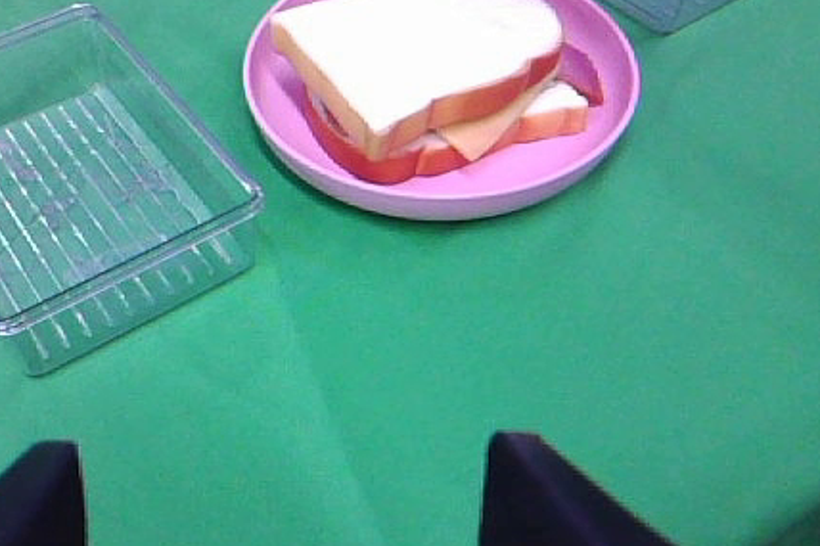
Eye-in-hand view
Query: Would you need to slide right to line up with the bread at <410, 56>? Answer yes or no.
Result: Yes
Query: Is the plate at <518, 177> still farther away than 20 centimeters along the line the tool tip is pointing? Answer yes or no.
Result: Yes
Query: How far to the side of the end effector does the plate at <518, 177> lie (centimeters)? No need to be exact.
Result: 13 centimeters to the right, more or less.
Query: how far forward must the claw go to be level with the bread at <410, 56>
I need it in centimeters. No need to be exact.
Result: The bread at <410, 56> is 39 centimeters ahead.
